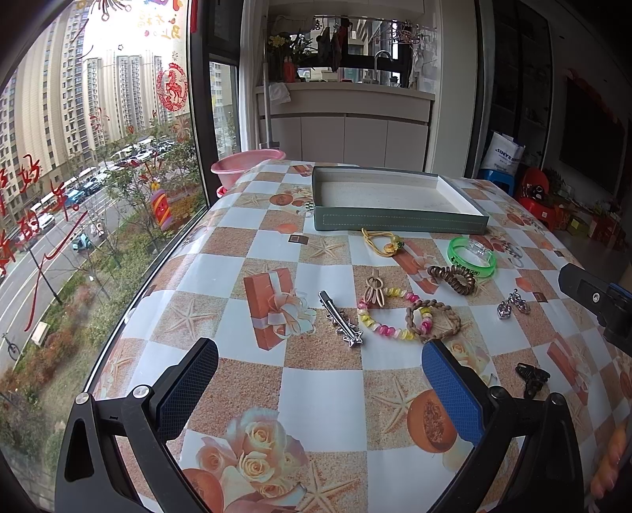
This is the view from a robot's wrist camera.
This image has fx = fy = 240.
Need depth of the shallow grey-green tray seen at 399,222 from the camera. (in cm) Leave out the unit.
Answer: 33.1
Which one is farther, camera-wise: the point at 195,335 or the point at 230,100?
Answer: point at 230,100
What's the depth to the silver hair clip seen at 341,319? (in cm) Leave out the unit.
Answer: 21.0
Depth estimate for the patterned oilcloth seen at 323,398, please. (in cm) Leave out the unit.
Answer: 15.9
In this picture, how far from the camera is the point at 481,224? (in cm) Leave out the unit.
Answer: 33.0
